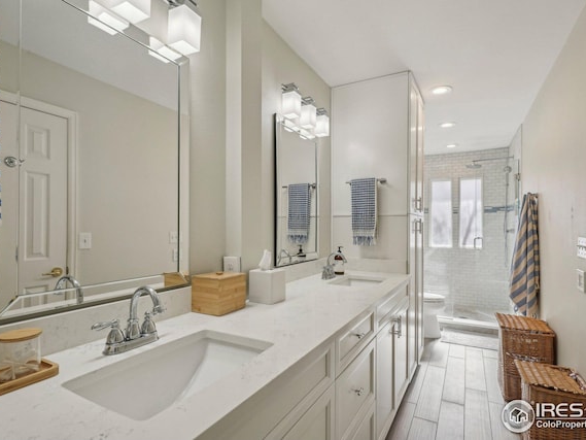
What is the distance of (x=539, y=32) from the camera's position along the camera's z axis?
2047 millimetres

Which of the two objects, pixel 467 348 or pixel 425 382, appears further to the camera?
pixel 467 348

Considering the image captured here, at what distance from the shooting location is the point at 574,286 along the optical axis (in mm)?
1917

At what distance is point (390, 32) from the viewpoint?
2.10 m

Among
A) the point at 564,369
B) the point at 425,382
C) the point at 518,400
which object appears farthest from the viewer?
the point at 425,382

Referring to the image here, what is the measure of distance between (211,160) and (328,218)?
1531 mm

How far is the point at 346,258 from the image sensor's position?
2874 mm

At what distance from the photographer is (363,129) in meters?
2.81

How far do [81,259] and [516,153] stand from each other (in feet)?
16.1

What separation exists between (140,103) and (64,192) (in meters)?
0.46

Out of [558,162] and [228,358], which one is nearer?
[228,358]

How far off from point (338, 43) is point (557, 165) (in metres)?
1.82

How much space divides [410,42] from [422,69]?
45 centimetres

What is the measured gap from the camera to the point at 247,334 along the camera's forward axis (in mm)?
1140

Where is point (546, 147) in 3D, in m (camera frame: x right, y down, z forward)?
(2.14, -0.61, 2.65)

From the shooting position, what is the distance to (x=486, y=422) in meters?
2.23

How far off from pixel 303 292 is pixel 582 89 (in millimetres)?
1989

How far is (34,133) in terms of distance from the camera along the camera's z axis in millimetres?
947

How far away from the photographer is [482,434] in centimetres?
211

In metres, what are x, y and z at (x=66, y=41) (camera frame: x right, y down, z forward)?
(-0.73, -0.58, 1.05)

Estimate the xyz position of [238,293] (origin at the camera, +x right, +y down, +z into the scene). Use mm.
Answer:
(-248, 335, 1466)

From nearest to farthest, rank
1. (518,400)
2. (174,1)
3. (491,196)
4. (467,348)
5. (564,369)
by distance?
(174,1) < (564,369) < (518,400) < (467,348) < (491,196)

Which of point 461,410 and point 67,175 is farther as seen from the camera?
point 461,410
